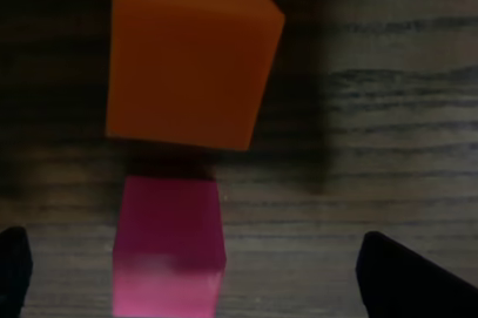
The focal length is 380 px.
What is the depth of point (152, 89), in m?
0.060
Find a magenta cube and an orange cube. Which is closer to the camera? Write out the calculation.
Magenta cube: pixel (169, 252), depth: about 8.4 cm
Orange cube: pixel (199, 19), depth: about 5.5 cm
Compare the depths: 5.5 < 8.4
Answer: orange cube
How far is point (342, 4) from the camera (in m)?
0.082
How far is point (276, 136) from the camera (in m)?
0.100
